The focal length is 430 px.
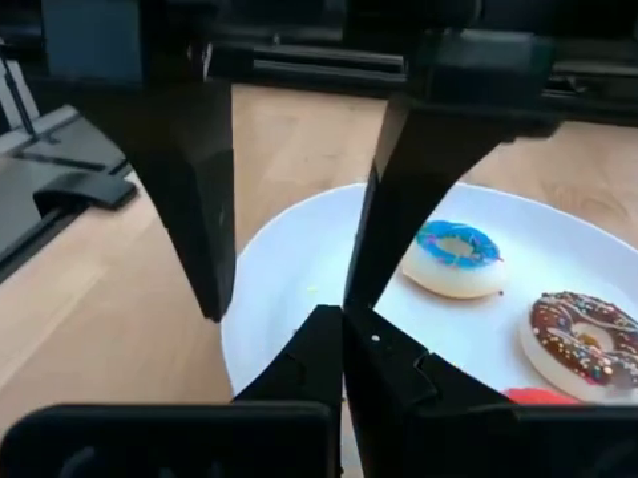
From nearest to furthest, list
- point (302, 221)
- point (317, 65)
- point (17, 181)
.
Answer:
point (302, 221), point (317, 65), point (17, 181)

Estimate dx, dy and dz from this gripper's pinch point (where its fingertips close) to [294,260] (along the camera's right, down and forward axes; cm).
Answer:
(-1.7, -0.9, 8.2)

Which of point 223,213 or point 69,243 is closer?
point 223,213

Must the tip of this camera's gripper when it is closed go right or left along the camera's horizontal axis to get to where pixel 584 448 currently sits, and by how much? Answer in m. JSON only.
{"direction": "right", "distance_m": 0.017}

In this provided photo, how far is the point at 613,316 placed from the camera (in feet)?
0.56

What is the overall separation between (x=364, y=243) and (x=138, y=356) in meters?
0.11

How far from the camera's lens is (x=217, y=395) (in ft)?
0.52

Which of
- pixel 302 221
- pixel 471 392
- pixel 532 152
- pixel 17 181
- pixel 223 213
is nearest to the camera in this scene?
pixel 471 392

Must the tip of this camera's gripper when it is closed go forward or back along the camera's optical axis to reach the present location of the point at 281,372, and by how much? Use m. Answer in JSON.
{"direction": "back", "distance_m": 0.042}

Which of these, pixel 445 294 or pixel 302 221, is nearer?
pixel 445 294

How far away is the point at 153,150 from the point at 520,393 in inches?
5.18

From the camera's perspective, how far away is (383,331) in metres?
0.09

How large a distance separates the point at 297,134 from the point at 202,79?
0.786 ft

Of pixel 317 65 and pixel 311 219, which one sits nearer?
pixel 311 219

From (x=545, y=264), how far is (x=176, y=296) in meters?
0.17

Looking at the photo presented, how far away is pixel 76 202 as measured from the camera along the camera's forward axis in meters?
0.25

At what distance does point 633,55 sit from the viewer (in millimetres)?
81

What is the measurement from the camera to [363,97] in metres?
0.42

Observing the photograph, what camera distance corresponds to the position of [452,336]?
0.16 meters

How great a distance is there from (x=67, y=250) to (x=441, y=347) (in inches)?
7.46

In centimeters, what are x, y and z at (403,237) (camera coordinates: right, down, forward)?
(2.2, 0.0, 11.2)

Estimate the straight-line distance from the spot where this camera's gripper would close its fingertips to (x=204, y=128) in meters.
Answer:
0.06

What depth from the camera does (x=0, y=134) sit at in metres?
2.19

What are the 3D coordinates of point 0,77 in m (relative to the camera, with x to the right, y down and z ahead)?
(-1.665, -0.844, 2.154)

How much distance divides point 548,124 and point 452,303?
9.9cm

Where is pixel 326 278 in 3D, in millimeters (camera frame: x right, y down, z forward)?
(3, 17, 187)

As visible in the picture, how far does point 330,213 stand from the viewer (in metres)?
0.22
